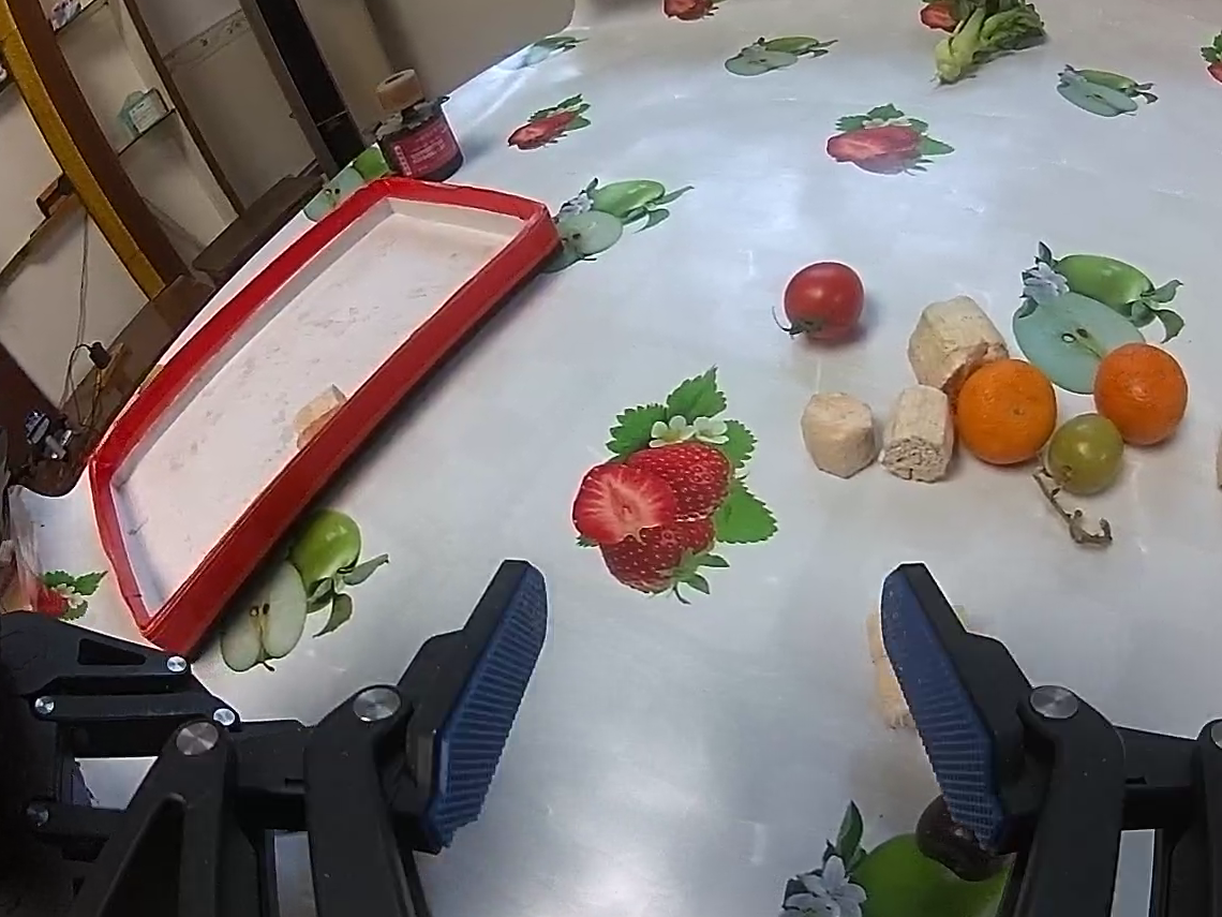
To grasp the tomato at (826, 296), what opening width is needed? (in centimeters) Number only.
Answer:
3.1
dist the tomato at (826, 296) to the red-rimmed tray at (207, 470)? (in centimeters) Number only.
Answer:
34.3
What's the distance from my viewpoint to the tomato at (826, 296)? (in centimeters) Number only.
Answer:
25.0
